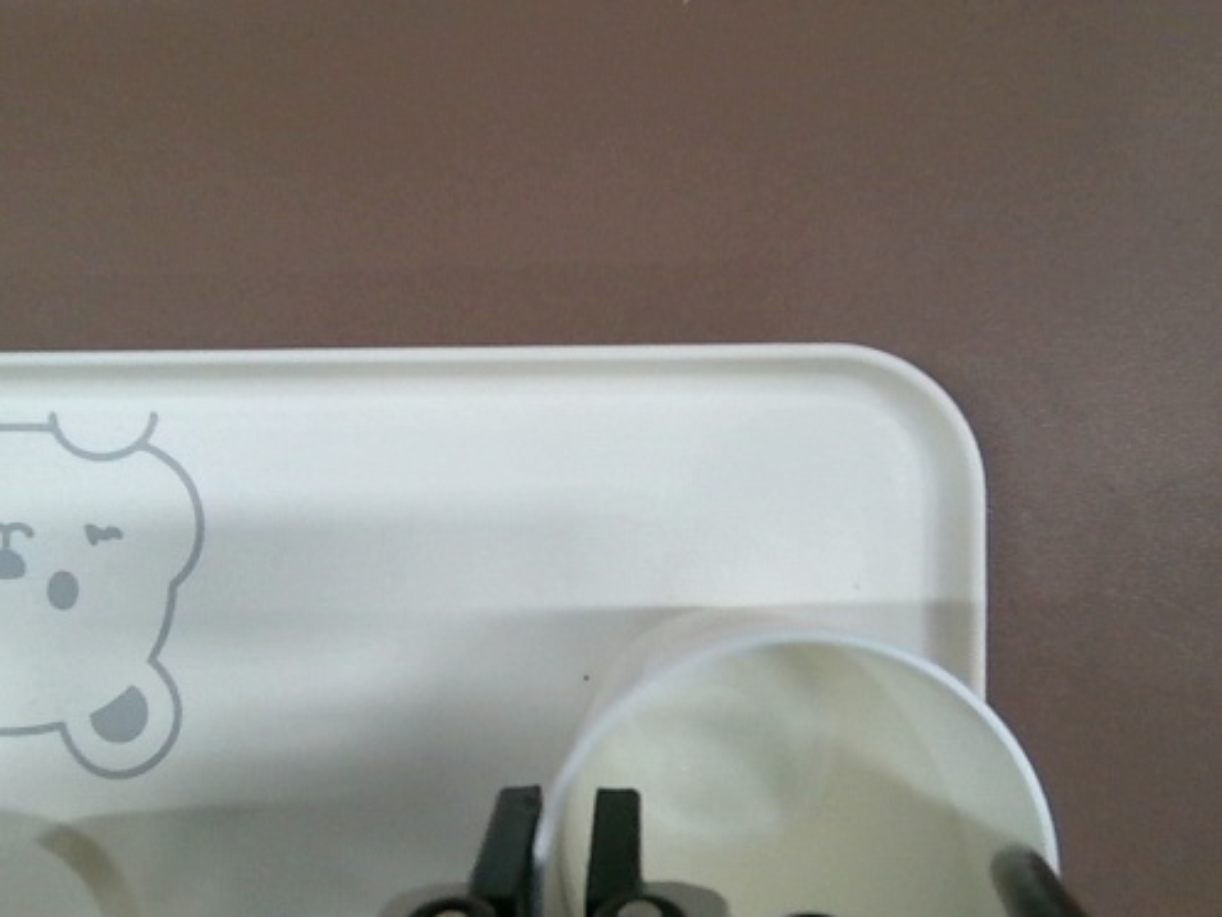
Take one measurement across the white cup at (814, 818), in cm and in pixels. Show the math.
Physical size ≈ 7.9 cm
Edge pixels: (539, 826), (1047, 812)
Apparent size = √((1047 - 539)² + (826 - 812)²) = 508 px
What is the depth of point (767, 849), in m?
0.21
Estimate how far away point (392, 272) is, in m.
0.23
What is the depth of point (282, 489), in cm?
22.9
